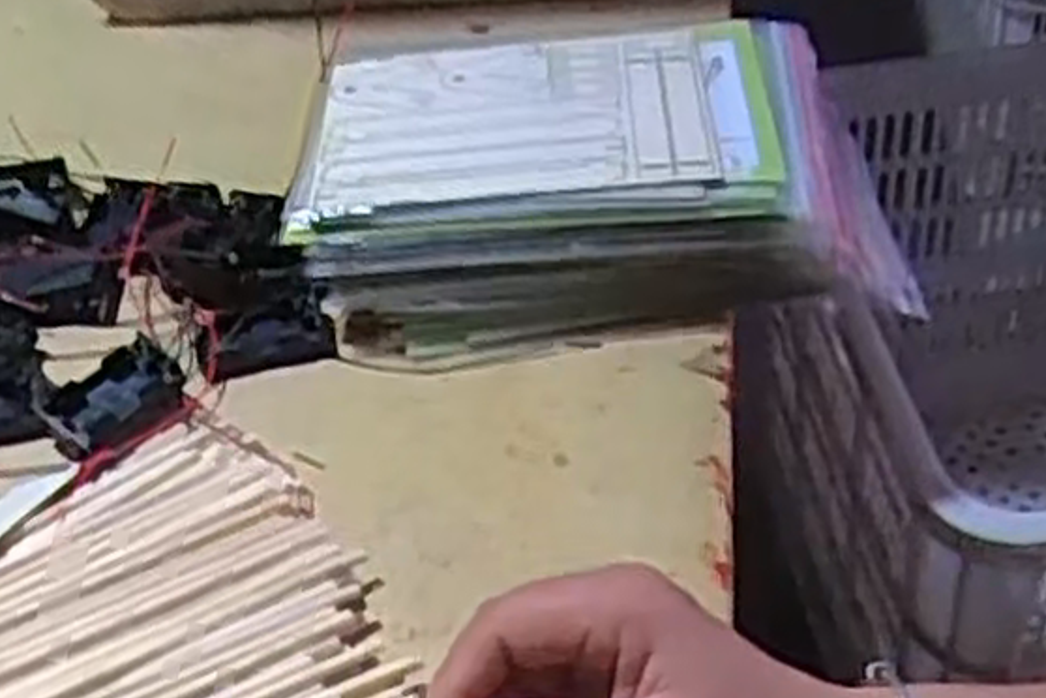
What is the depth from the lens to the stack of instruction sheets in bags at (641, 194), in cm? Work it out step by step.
Edge pixels: (281, 232), (867, 168)
True size across the line of sight: about 28.2 cm
Size in pixels = sqrt((867 - 281)^2 + (232 - 168)^2) = 589 px
Focal length: about 1400 px
Depth = focal length * true size / size in pixels = 1400 * 28.2 / 589 = 67.0 cm
